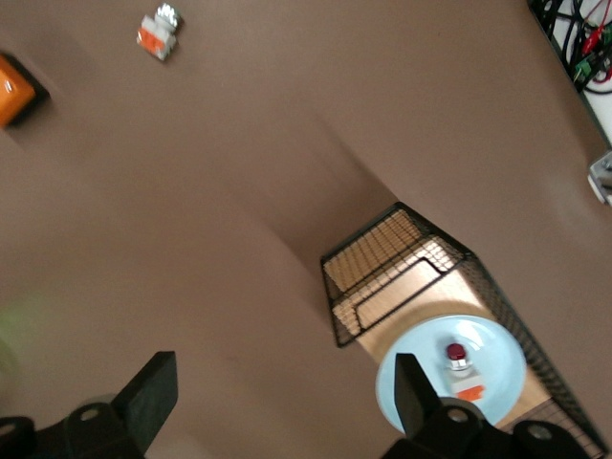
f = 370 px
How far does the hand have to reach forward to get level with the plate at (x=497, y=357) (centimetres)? 29.5 centimetres
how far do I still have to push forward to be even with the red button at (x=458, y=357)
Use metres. 0.279 metres
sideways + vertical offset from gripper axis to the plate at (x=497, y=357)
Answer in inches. Right 9.9 inches, then down 4.8 inches
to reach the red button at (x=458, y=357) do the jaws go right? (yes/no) Yes
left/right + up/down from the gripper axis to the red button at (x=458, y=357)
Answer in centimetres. Right 19.3 centimetres, then down 11.4 centimetres
